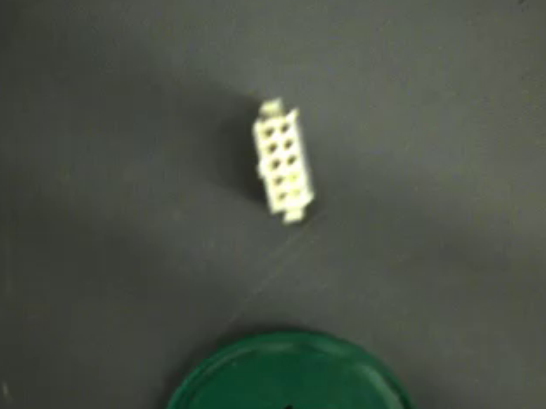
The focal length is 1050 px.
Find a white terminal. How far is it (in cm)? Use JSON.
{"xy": [281, 158], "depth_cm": 26.0}
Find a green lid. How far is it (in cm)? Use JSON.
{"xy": [262, 375], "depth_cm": 28.4}
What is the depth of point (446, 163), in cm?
27.1
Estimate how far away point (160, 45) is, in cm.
27.1
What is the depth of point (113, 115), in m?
0.276
